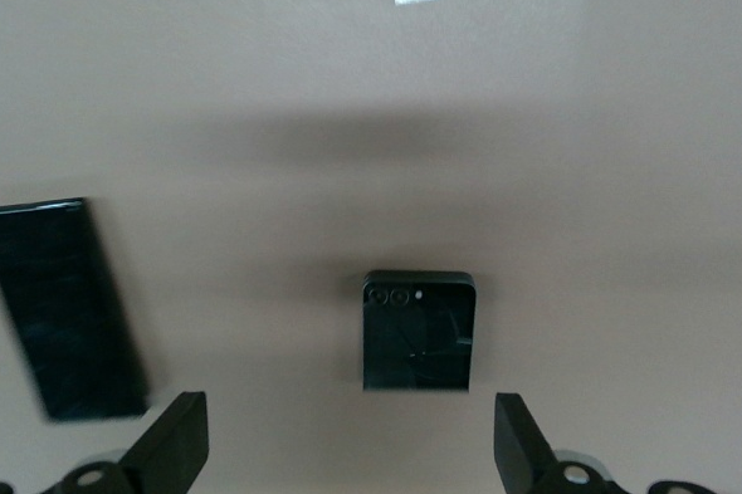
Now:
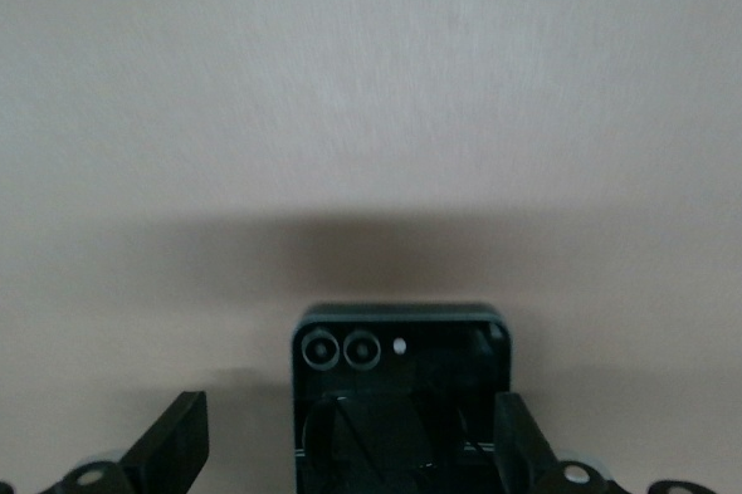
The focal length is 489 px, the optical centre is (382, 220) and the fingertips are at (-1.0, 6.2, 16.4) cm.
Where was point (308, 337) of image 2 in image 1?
[371, 289]
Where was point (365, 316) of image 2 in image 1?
[399, 278]
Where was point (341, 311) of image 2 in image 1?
[386, 272]
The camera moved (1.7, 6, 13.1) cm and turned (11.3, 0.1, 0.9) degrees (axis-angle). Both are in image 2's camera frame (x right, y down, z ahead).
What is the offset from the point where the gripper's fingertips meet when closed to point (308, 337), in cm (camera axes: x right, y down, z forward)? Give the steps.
Same point in image 1: (371, 289)
Lens distortion: small
With the camera's turn undone = (371, 289) rotated by (-11.3, -0.1, -0.9) degrees = (372, 392)
Parallax in x = 372 − 308 = 64 px
Pixels from centre = 372 − 382 = -10 px
Depth = (focal length × move right − pixels from centre × move ahead) ÷ parallax = (489 × 1.7 − (-10) × 13.1) ÷ 64 = (831.3 − (-131)) ÷ 64 = 962.3 ÷ 64 = 15.0 cm
Right of the camera = (x − centre x) × depth ÷ focal length = (308 − 382) × 15.0 ÷ 489 = -2.3 cm
Down from the camera = (y − centre y) × depth ÷ focal length = (337 − 220) × 15.0 ÷ 489 = 3.6 cm
Offset = (right, down, depth) − fingertips = (-2.3, 3.6, 15.0) − (-1.0, 6.2, 16.4) = (-1.3, -2.6, -1.4) cm
Is that point where the fingertips would close? no
